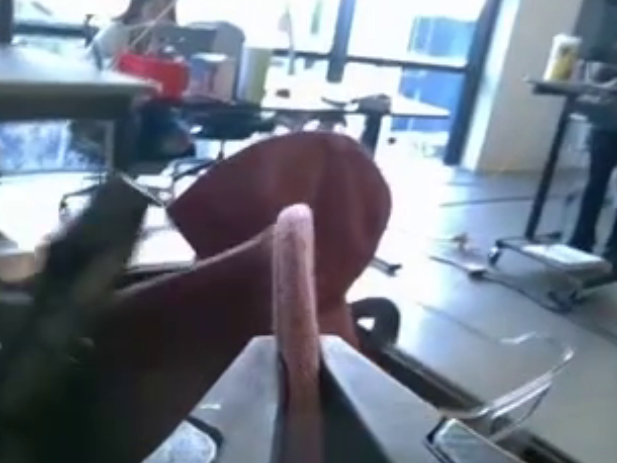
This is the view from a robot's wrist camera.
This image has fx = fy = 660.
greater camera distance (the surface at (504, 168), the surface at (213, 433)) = The surface at (504, 168).
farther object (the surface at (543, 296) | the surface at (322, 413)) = The surface at (543, 296).
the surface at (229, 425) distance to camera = 0.07m.
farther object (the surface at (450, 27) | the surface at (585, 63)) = The surface at (450, 27).
